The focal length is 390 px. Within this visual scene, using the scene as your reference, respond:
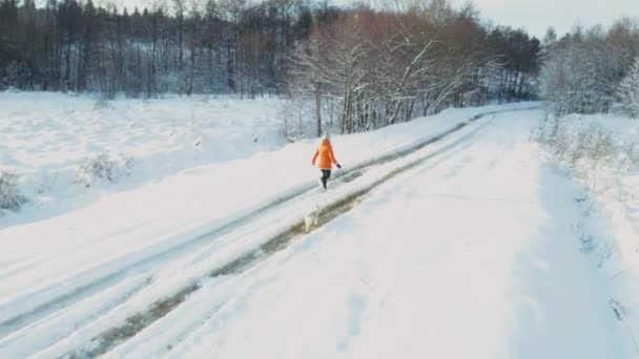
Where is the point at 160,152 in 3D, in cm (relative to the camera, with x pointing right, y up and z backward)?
(-609, 103, -1509)

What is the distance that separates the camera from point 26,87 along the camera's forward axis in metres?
36.4

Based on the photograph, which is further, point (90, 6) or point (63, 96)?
point (90, 6)

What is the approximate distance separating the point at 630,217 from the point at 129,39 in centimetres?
5371

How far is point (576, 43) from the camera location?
48281 millimetres

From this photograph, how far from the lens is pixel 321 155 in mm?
9648

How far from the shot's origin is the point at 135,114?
2227 centimetres

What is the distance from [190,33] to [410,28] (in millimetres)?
35413

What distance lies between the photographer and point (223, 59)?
51.4 m

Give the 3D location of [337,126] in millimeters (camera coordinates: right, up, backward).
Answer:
(1238, 3572, -26547)

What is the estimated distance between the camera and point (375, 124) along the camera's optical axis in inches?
1000

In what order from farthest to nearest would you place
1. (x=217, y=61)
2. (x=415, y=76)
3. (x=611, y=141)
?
(x=217, y=61) > (x=415, y=76) > (x=611, y=141)

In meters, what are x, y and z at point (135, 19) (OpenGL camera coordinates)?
(-24.23, 21.05, -51.81)

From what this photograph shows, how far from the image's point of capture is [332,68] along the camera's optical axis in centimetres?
2205

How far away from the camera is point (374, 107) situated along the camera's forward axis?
81.0ft

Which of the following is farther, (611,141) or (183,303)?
(611,141)

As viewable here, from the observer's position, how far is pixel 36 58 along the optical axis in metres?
38.3

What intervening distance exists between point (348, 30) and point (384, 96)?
198 inches

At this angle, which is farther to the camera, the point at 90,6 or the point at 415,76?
the point at 90,6

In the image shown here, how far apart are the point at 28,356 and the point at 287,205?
16.9 ft

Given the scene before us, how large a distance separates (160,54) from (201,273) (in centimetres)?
5227

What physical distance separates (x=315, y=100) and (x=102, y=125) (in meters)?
11.8

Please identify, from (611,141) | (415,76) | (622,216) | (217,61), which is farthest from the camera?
(217,61)
